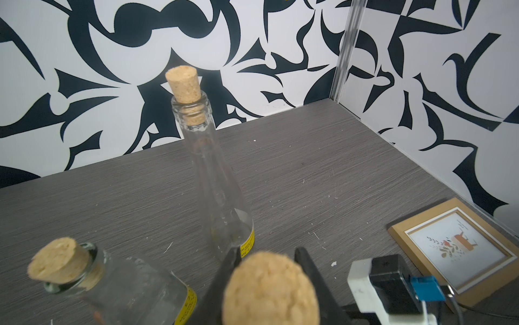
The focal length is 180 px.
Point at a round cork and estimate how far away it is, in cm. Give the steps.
Position in the image: (269, 295)
Edges: (226, 288), (313, 288)
Size in the image = 313 - 226 = 87 px
Real size ~ 3.1 cm
Depth = focal length * real size / size in the image = 180 * 3.1 / 87 = 6.4 cm
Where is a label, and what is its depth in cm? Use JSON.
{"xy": [190, 304], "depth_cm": 22.8}
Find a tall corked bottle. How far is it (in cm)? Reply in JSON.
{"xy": [224, 211], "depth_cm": 22.1}
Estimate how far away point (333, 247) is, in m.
0.374
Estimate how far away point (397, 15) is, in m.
0.522
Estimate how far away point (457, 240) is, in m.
0.369
